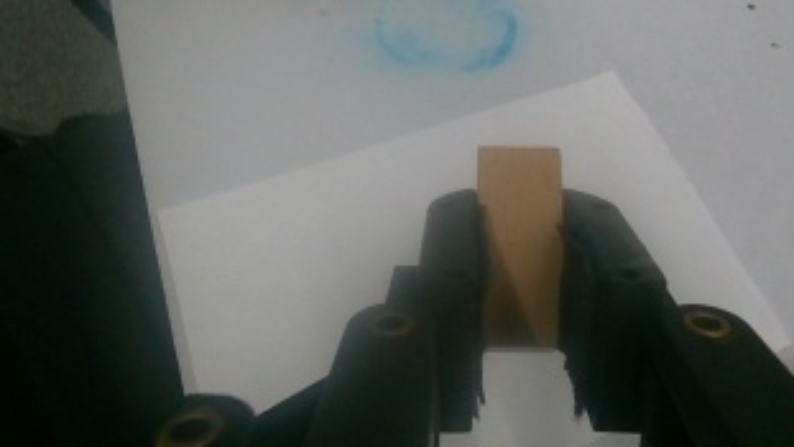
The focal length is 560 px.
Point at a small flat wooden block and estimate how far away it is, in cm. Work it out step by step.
Location: (516, 238)
Edges: (520, 149), (520, 346)
Size in the image = 346 - 149 = 197 px
Physical size ≈ 3.6 cm
Distance = focal length · physical size / size in the image = 560 · 3.6 / 197 = 10.2 cm
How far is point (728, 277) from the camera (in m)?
0.161
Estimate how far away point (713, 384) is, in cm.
6.1
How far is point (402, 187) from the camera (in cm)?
16.5
